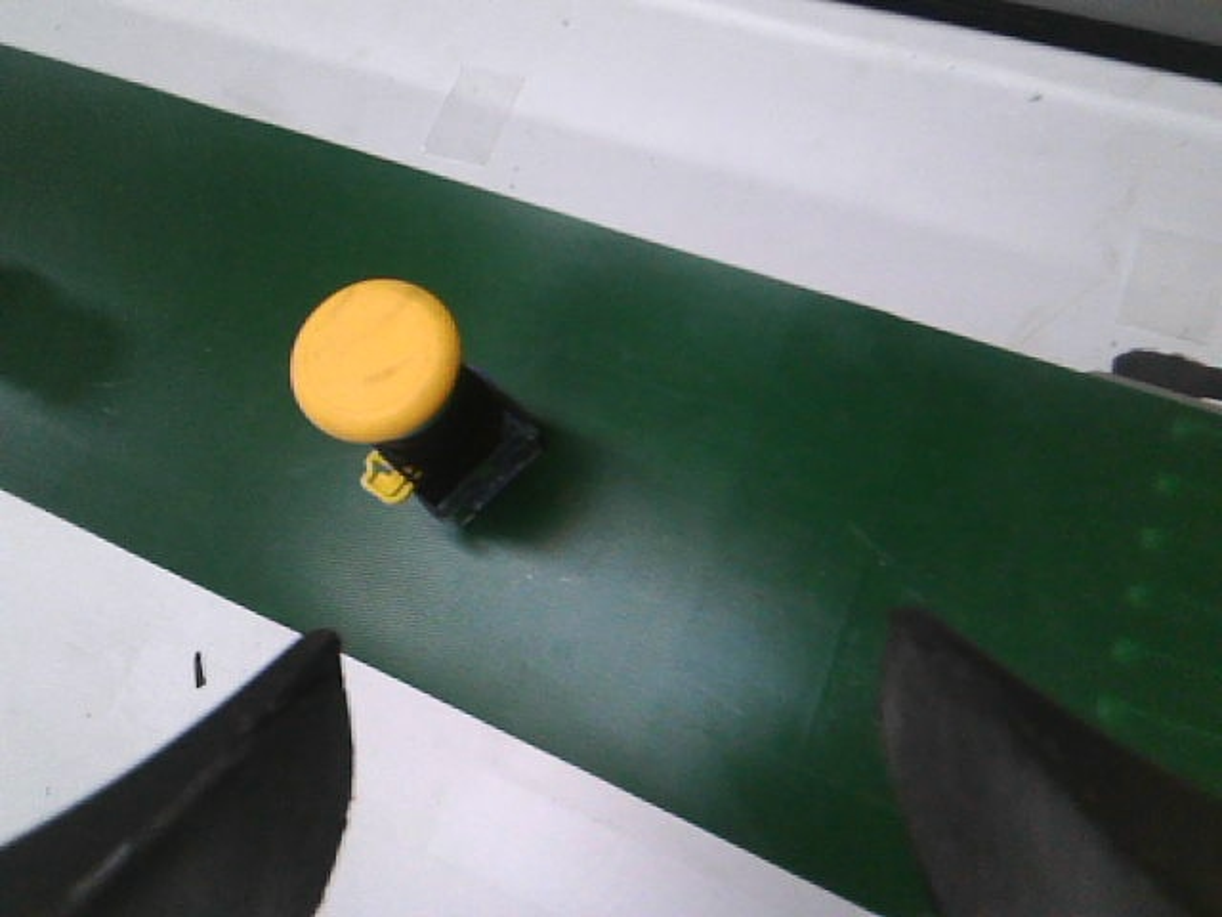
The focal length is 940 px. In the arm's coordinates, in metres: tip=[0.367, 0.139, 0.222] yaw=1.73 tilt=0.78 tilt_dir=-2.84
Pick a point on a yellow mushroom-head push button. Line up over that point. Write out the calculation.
Yellow mushroom-head push button: pixel (392, 392)
Where the gripper would land: (703, 771)
Offset right in the image ~ -0.053 m
Offset up in the image ~ 0.068 m
Image right, in the arm's axes = (cos(yaw), sin(yaw)) = (cos(1.73), sin(1.73)) = (-0.159, 0.987)
Image up, in the arm's axes = (-sin(yaw), cos(yaw)) = (-0.987, -0.159)
Move = offset right * image right + offset up * image up = -0.053 * (-0.159, 0.987) + 0.068 * (-0.987, -0.159) = (-0.059, -0.063) m
Goal = tip + move = (0.367, 0.139) + (-0.059, -0.063) = (0.308, 0.076) m
Length of the move = sqrt((-0.059)**2 + (-0.063)**2) = 0.086 m
Lined up before moving (within 0.02 m)? 0.086 >= 0.02, so no
